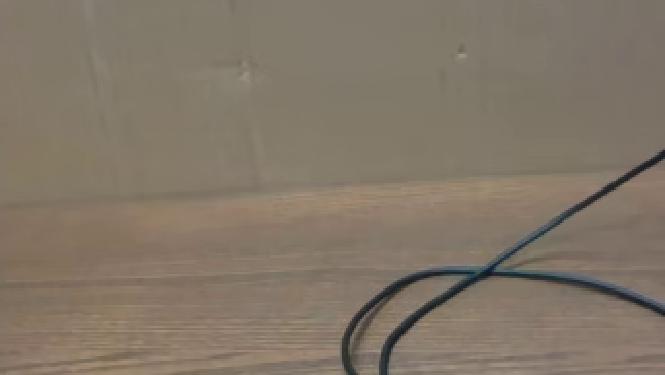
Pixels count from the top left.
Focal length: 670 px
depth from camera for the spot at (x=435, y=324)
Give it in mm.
It's 427mm away.
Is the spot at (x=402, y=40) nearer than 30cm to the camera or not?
no
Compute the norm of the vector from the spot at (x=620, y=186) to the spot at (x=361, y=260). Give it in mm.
233mm
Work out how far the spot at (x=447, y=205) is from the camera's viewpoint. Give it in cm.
58.2cm from the camera.
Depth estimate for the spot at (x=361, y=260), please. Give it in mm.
It's 511mm away.
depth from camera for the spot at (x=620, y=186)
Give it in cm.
Its depth is about 58.0cm.
